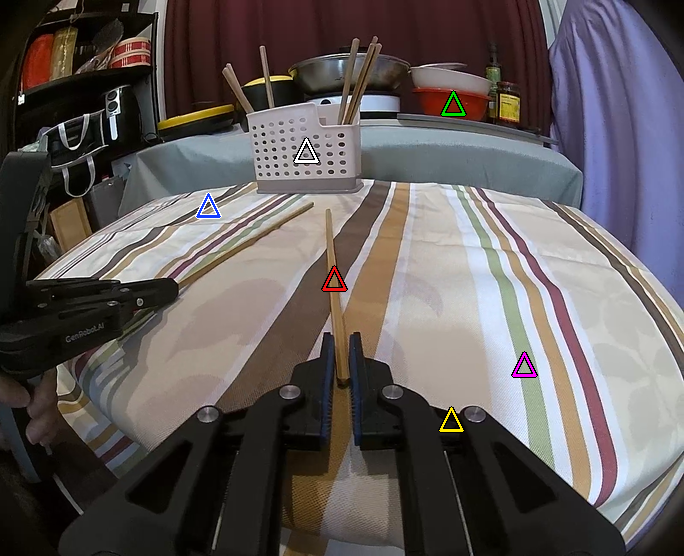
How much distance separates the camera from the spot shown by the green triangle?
It's about 0.492 m away.
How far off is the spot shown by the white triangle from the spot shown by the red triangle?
That's roughly 0.279 m.
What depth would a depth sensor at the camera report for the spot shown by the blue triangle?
0.418 m or so.
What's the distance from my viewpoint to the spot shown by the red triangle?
0.181 m, roughly.
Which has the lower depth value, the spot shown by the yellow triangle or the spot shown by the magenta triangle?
Closer: the spot shown by the yellow triangle
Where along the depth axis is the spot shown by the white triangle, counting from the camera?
Close to 0.374 m.
